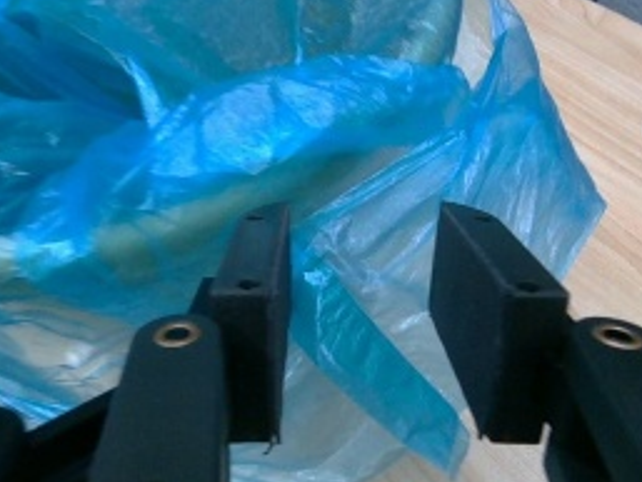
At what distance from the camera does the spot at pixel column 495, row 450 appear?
It's 27.0 cm away.
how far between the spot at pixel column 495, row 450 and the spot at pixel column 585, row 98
26.0 cm
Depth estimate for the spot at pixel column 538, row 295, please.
Estimated at 7.3 cm.
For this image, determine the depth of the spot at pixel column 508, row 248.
The spot at pixel column 508, row 248 sits about 8.5 cm away.
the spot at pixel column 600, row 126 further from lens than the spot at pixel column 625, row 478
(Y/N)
Y.
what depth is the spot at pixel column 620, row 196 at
Roughly 34.5 cm.
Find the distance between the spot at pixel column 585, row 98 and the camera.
I'd say 39.0 cm.
